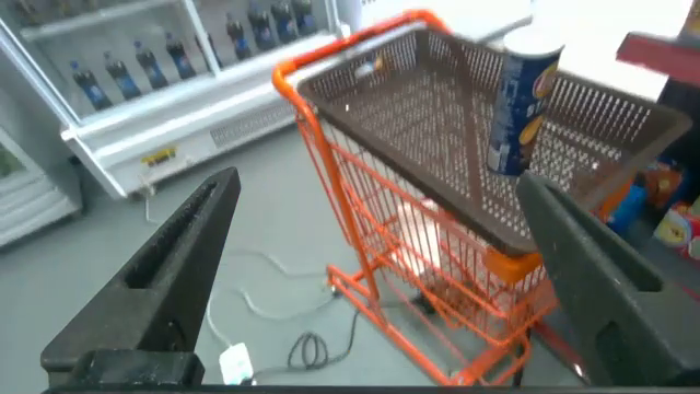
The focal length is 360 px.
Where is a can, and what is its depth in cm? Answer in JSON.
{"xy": [533, 48], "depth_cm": 43.3}
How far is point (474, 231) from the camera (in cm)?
44.7
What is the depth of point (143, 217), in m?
1.661
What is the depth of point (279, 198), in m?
1.670
